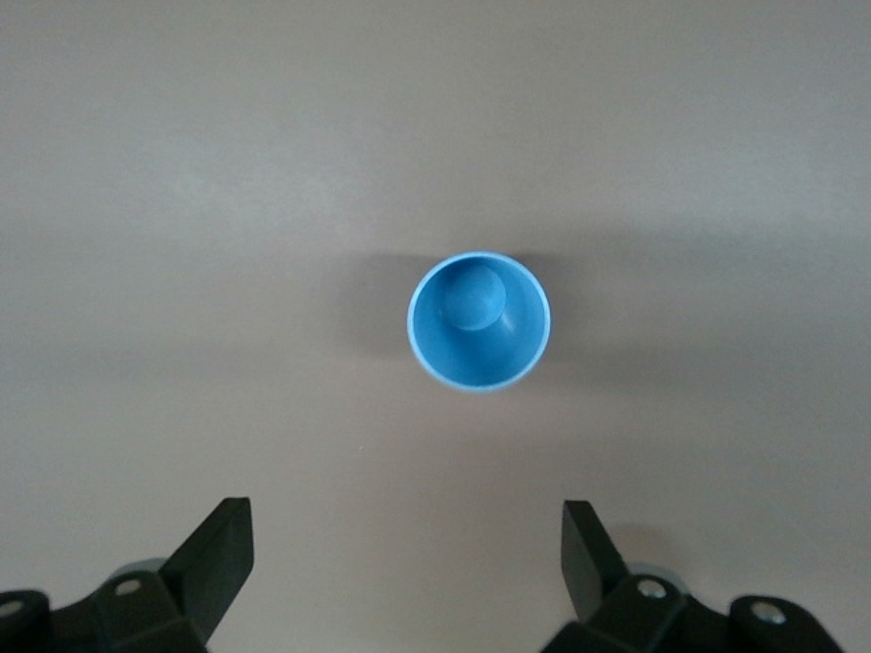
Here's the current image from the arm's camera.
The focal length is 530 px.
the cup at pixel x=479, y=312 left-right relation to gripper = right
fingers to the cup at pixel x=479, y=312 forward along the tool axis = 0.253m
